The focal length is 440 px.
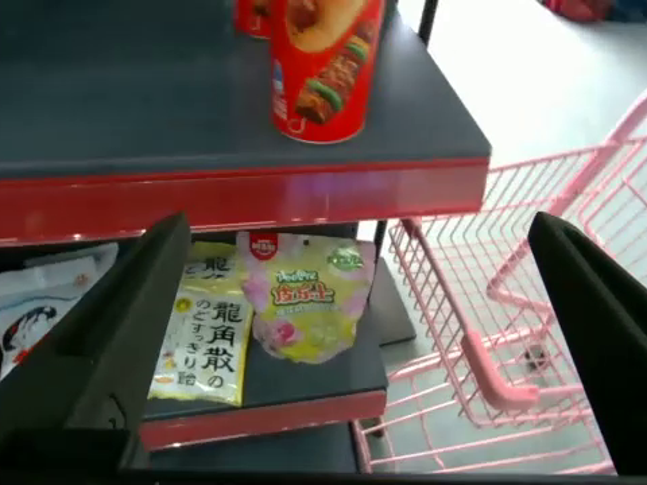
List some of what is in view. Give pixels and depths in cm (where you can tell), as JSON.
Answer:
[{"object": "red can", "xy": [322, 68], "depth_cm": 25.5}, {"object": "pink wire cart", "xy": [511, 394]}]

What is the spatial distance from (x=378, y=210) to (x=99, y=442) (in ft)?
0.854

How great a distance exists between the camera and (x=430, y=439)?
108.6 centimetres

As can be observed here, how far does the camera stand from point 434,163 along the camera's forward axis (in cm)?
30.1

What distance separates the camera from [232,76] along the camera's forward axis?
0.350m

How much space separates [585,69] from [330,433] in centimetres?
282.0

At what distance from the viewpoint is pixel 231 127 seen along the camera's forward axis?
0.300 m

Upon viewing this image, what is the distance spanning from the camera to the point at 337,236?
1.884 feet

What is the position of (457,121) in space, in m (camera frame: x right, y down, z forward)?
(0.099, -0.089, 0.326)

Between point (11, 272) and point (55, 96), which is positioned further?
point (11, 272)

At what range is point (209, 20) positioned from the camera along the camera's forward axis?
425 mm

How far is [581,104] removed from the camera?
8.030 feet

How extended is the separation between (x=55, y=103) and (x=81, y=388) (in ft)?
1.003

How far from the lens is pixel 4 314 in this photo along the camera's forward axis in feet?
1.959

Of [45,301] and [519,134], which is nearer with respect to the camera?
[45,301]

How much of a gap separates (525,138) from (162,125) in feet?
7.310

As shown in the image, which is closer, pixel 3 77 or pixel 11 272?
pixel 3 77

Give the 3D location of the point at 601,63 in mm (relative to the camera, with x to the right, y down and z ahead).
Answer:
(1772, -1137, 2800)
